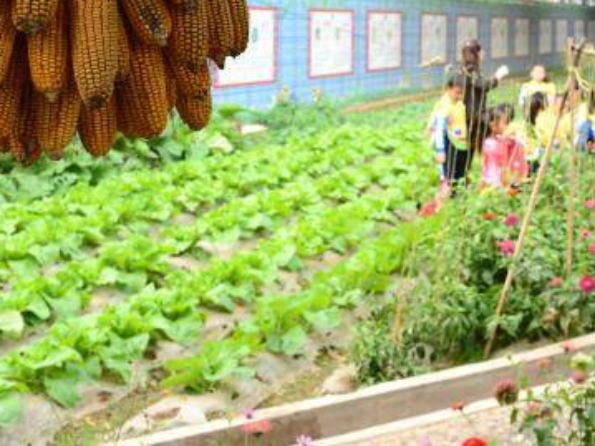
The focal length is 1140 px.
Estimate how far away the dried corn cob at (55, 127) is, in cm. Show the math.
Opposite edges: (67, 87), (56, 158)
True span ≈ 9.6 cm
Span in the image = √((67 − 56)² + (158 − 87)²) = 72 px
Distance from the camera = focal length × true span / span in the image = 1140 × 9.6 / 72 = 152.0 cm
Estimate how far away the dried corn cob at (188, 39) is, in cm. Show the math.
Opposite edges: (197, 5), (197, 66)
True span ≈ 8.5 cm
Span in the image = 66 − 5 = 61 px
Distance from the camera = focal length × true span / span in the image = 1140 × 8.5 / 61 = 158.9 cm
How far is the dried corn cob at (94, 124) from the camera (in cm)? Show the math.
Opposite edges: (93, 104), (93, 156)
True span ≈ 7.3 cm
Span in the image = 156 − 104 = 52 px
Distance from the camera = focal length × true span / span in the image = 1140 × 7.3 / 52 = 160.0 cm
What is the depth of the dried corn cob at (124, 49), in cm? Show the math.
Opposite edges: (121, 8), (120, 82)
True span ≈ 10.0 cm
Span in the image = √((121 − 120)² + (82 − 8)²) = 74 px
Distance from the camera = focal length × true span / span in the image = 1140 × 10.0 / 74 = 154.1 cm
